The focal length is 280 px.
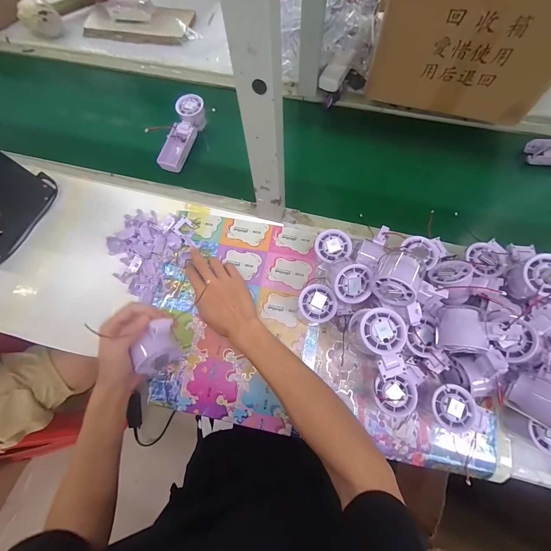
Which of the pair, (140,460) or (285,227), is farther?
(140,460)

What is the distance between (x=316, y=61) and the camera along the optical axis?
57.6cm

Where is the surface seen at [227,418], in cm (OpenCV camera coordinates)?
(-7.4, 22.3, 43.3)

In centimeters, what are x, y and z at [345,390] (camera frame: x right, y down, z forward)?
(10.8, 17.8, 43.1)

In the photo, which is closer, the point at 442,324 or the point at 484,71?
the point at 442,324

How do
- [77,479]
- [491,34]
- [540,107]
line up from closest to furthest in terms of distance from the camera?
[77,479] < [491,34] < [540,107]

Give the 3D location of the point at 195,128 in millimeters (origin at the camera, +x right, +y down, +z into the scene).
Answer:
(-169, -311, 588)

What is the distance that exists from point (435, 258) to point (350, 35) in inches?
21.20

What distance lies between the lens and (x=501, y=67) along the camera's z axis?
1.575 feet

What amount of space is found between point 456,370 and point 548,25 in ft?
1.760

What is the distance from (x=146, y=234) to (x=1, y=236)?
0.260 metres

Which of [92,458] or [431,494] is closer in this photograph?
[92,458]

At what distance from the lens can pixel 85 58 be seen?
28.03 inches

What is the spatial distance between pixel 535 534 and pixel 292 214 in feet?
2.850

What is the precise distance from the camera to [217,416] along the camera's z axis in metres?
0.435

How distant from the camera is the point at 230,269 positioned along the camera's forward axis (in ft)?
1.521

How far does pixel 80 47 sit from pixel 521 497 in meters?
1.538

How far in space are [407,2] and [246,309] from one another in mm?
560

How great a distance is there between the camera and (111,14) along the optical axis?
0.696 metres

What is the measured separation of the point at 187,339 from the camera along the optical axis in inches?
18.09

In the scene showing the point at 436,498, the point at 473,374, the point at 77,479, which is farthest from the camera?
the point at 436,498

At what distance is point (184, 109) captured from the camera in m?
0.582

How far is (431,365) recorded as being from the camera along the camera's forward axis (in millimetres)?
410
